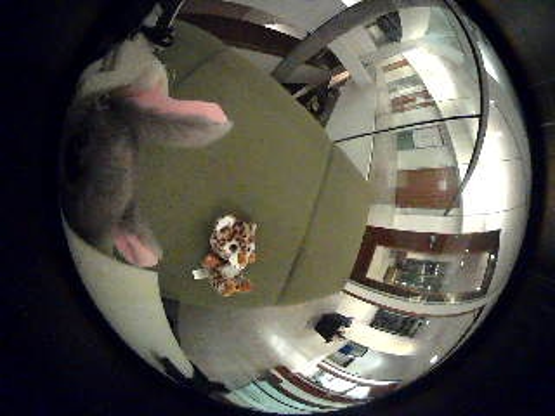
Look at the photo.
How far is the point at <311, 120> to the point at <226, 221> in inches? Approximately 18 in.
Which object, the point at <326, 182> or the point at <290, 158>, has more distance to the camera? It would be the point at <326, 182>.
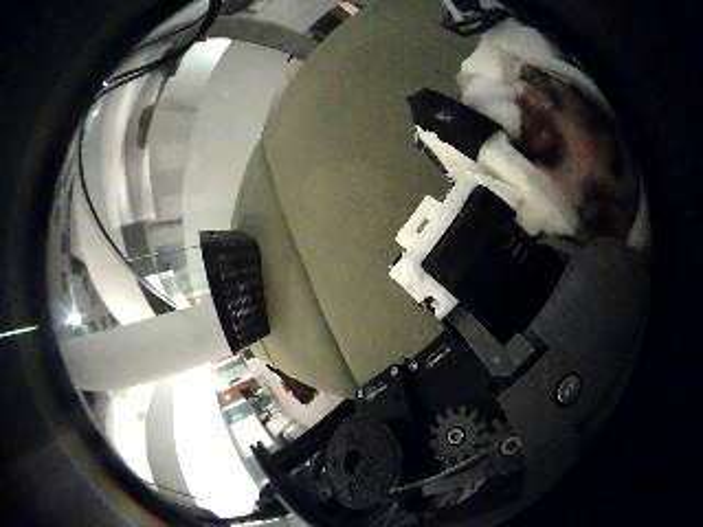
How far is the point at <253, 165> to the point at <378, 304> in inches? Approximately 20 in.
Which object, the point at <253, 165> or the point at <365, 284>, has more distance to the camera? It would be the point at <253, 165>.
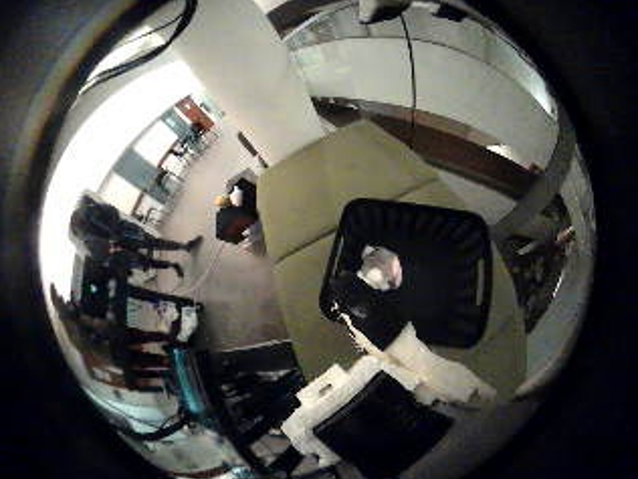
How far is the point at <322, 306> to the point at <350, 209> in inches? Approximately 10 in.
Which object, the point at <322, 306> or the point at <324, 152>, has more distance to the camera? It would be the point at <324, 152>.
